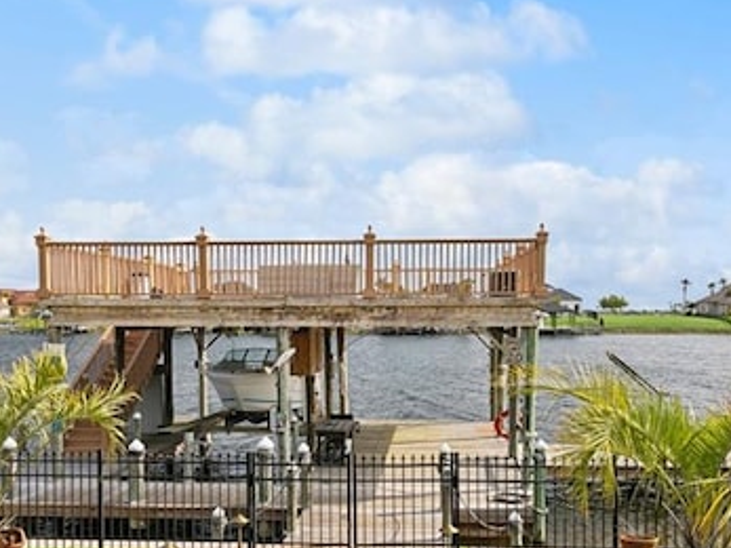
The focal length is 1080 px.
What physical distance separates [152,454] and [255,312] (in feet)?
17.0

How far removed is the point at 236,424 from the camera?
3168 centimetres

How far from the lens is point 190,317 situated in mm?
22332

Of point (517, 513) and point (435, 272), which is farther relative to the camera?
point (435, 272)

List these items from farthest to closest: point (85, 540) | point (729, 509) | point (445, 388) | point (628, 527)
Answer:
point (445, 388)
point (628, 527)
point (85, 540)
point (729, 509)

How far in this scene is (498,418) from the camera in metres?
29.9

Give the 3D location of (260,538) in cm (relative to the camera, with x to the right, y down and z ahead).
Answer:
(-179, 448, 1836)

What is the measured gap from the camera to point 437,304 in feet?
71.9

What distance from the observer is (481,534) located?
18959 millimetres

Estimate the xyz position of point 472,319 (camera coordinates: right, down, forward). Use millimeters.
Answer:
(2184, 924, 22062)

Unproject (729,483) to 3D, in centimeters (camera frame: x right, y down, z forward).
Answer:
(380, 219, 1144)

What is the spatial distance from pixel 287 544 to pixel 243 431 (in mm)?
11546

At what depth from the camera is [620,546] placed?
43.9 ft

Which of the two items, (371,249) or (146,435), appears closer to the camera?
(371,249)

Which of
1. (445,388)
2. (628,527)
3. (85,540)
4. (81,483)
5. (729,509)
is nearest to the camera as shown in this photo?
(729,509)

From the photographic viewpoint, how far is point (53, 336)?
75.9 ft

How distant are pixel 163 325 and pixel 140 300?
72 centimetres

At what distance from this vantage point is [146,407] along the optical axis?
2983 centimetres

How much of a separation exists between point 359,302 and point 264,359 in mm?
6942

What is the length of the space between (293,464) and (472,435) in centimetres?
1269

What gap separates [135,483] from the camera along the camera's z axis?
19.5 meters

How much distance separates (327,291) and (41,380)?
9.68m
